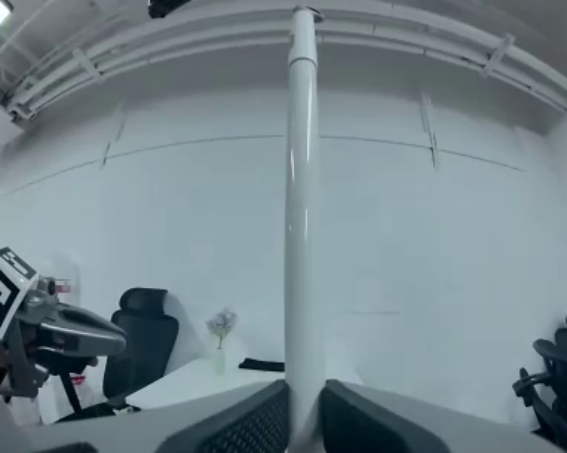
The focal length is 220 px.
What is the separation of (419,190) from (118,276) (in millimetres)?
2013

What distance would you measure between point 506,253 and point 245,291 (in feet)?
5.488

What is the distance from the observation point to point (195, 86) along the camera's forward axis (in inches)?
67.35

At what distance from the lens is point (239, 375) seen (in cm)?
90.4

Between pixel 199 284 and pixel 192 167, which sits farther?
pixel 192 167

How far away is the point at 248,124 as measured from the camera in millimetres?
1513

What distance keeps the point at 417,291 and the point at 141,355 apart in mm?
1600

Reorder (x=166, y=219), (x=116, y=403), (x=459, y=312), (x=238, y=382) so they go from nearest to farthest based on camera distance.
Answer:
(x=116, y=403)
(x=238, y=382)
(x=459, y=312)
(x=166, y=219)

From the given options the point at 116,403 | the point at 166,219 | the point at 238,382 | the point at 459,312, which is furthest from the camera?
the point at 166,219

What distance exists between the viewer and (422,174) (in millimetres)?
1265

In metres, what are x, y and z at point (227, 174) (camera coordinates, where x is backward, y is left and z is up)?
(-1.418, 0.344, 0.326)

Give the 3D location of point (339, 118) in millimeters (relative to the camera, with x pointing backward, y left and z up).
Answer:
(-1444, -349, 726)

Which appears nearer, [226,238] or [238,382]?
[238,382]

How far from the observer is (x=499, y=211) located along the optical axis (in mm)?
1133

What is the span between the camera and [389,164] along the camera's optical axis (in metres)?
1.307

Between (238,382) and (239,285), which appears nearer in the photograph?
(238,382)

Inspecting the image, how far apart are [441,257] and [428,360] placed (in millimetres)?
603

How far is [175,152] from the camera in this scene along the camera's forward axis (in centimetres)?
153.3

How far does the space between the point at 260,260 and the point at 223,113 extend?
3.568 ft

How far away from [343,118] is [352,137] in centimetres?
16.6

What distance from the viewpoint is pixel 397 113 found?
55.68 inches

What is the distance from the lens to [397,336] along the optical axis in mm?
1019

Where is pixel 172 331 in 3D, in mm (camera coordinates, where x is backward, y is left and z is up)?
(-1067, 610, -536)
